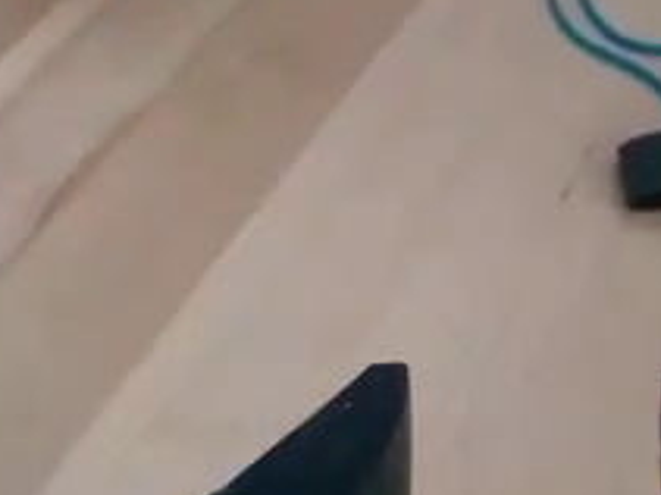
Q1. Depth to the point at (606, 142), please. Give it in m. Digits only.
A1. 0.315

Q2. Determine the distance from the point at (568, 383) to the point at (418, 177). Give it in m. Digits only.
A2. 0.077

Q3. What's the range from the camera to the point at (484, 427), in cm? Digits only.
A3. 27.4

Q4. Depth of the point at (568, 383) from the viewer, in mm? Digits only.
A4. 281

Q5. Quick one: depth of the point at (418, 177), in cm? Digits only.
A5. 30.7

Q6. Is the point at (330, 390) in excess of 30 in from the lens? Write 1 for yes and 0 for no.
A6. 0

